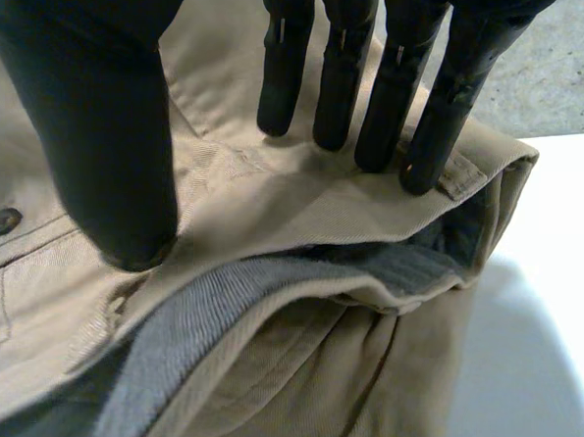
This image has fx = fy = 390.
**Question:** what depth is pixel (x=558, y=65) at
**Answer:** about 47.9 centimetres

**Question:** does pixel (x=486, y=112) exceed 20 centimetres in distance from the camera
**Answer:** yes

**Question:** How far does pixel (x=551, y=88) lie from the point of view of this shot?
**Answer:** about 49.0 centimetres

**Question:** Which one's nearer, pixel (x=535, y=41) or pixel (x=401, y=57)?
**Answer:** pixel (x=401, y=57)

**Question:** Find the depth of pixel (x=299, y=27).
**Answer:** about 13.3 centimetres

